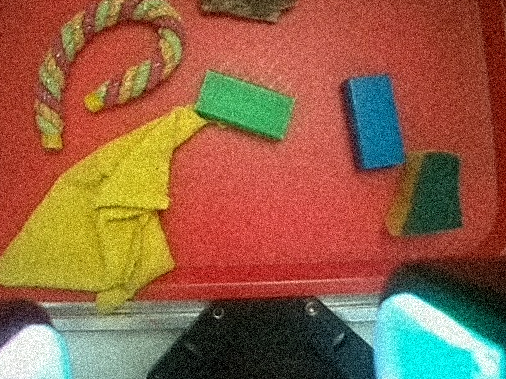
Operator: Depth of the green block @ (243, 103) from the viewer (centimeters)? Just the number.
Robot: 25.7
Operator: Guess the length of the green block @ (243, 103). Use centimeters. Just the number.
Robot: 5.8
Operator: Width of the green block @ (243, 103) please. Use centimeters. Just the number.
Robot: 2.8
